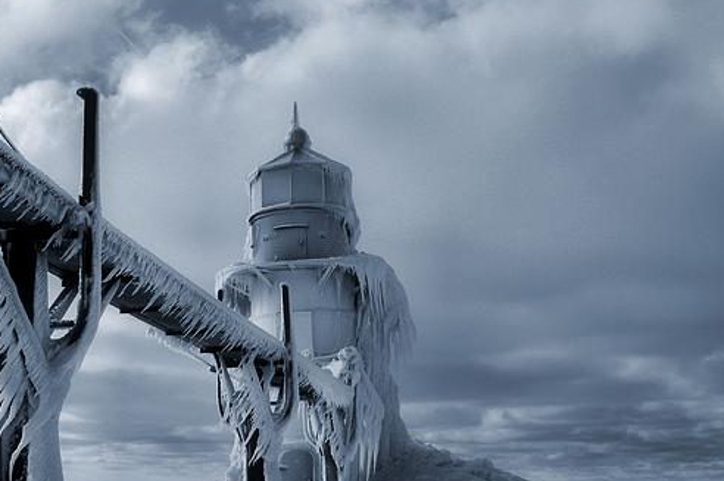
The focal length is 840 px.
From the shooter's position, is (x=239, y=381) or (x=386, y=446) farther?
(x=386, y=446)

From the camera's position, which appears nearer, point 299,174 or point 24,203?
point 24,203

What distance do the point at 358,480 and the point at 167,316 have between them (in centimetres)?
860

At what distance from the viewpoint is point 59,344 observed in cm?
725

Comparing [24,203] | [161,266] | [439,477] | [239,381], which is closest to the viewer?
[24,203]

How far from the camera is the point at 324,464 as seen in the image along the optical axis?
17.6 metres

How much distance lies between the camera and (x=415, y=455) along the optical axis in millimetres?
18717

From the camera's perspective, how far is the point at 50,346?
723 centimetres

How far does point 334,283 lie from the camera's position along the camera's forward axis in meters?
19.5

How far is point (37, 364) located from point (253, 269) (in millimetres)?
12893

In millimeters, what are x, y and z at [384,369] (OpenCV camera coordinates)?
(494, 3000, 19512)

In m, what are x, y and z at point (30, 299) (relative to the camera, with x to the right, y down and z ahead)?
(-3.01, 0.54, 7.36)

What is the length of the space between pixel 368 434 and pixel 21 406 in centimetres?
1170

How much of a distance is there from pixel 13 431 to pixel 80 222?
199 centimetres

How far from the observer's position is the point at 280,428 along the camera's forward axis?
12.7m

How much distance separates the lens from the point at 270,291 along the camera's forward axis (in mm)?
19561

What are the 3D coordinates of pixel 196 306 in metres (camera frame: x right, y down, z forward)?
(-2.13, 0.85, 10.61)

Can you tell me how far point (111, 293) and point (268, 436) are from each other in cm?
460

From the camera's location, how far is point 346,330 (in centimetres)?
1938

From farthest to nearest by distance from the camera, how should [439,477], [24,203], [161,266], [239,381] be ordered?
[439,477] > [239,381] > [161,266] > [24,203]

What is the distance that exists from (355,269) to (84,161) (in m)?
11.7

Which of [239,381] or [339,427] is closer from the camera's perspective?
[239,381]

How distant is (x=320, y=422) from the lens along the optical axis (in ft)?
57.4
